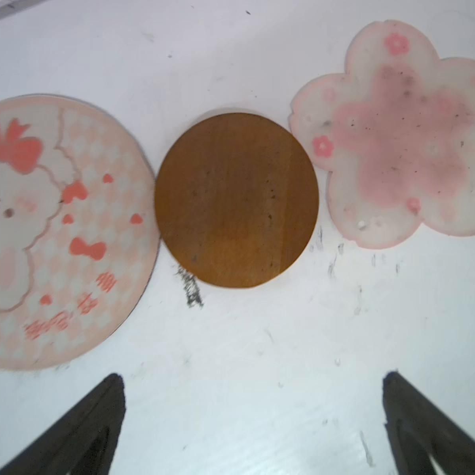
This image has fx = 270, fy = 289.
From the wrist cam's point of view, where is the pink flower seen at (322, 144) relative to the gripper's aim, horizontally and vertically? Report lengths in centimeters.
Right: 5.1 cm and up: 5.5 cm.
From the wrist cam's point of view, where is the dark brown disc seen at (237, 183) relative to the gripper's aim, horizontally and vertically? Report lengths in centimeters.
Left: 0.9 cm and up: 3.5 cm.
From the wrist cam's point of view, where is the pink cartoon coaster seen at (31, 234) relative to the gripper's aim, horizontally and vertically? Report lengths in centimeters.
Left: 15.1 cm and up: 0.4 cm.
